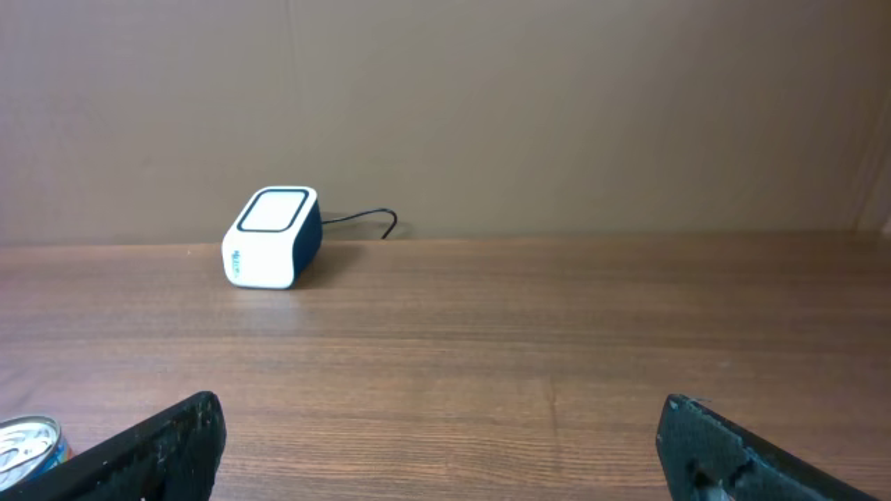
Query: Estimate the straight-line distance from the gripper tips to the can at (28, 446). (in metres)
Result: 0.346 meters
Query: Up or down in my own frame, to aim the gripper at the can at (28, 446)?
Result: down
